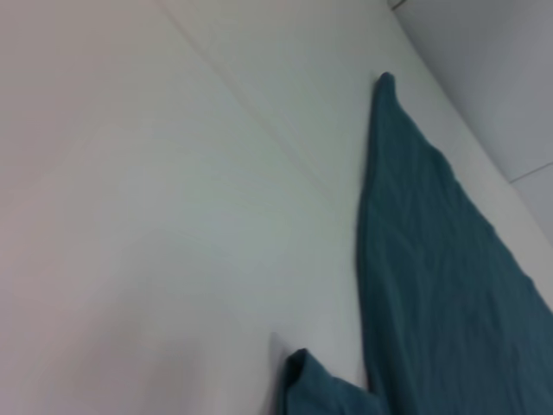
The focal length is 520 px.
Q: What's the length of the vector from the spot at (445, 387) to the spot at (467, 169) (m)?
A: 0.473
Q: Estimate the distance from the camera to the spot at (467, 169). In m, please.
A: 0.775
Q: Say whether the spot at (453, 247) is located less than 0.3 meters from the camera that shot this. Return a boolean.
A: false
Q: Say which is more distant from the camera: the spot at (201, 124) or the spot at (104, 205).
A: spot at (201, 124)
Q: The spot at (171, 354) vs the spot at (208, 76): is the first one nearer the camera? Return a boolean.
A: true
Q: Give me the depth of the spot at (445, 387). In m, please.
A: 0.372
